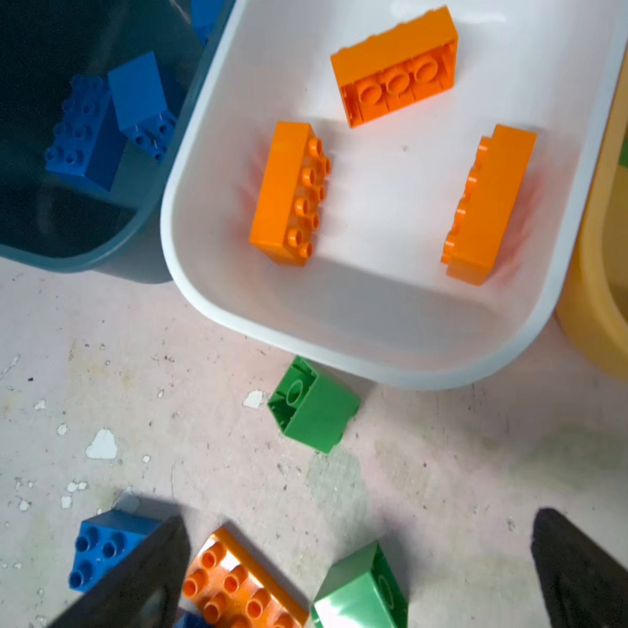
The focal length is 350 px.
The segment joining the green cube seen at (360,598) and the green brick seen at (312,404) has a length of 7.9 centimeters.
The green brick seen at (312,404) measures 4.3 centimeters across.
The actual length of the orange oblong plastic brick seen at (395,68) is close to 6.3 centimeters.
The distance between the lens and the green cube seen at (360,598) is 15.0 centimeters.
